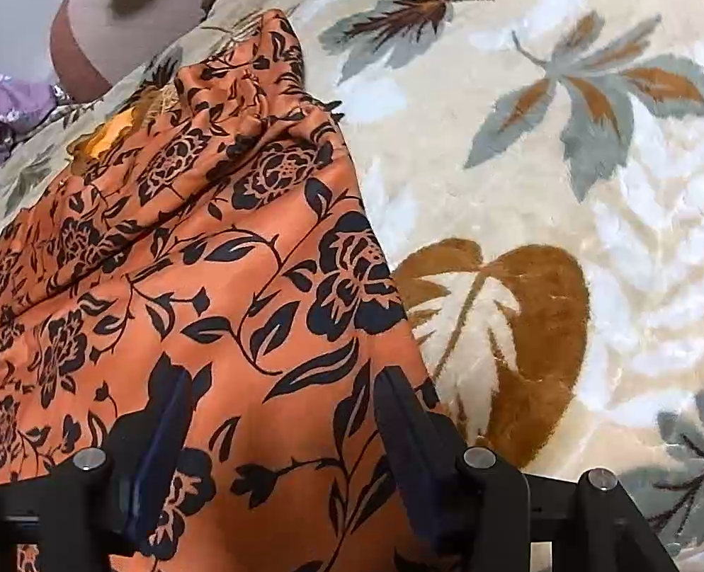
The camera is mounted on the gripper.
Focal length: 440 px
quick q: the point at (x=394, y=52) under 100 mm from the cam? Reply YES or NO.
NO
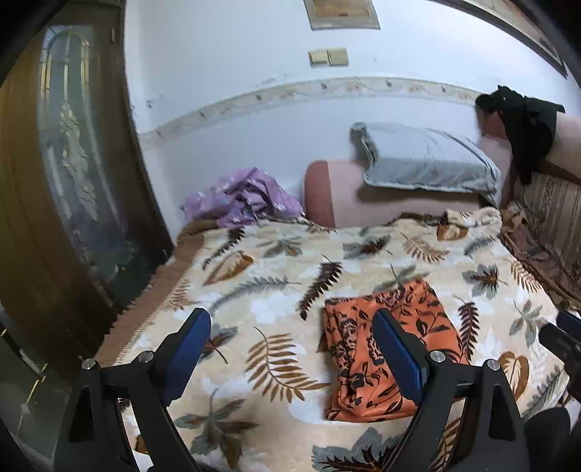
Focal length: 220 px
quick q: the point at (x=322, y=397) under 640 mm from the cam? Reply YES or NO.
YES
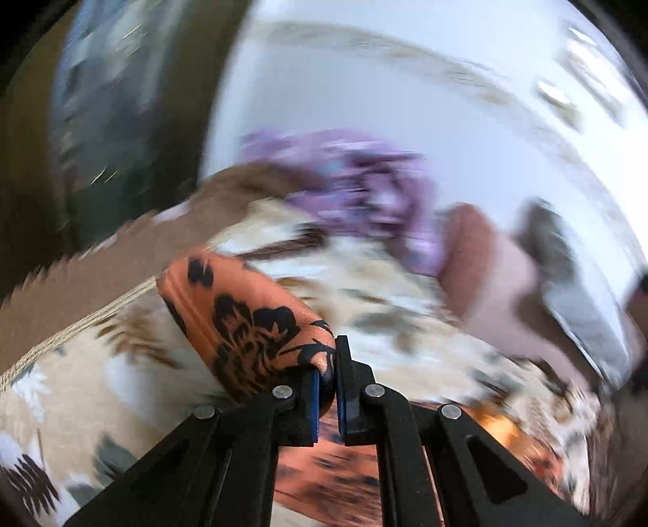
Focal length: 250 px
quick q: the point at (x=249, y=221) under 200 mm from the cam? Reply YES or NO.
NO
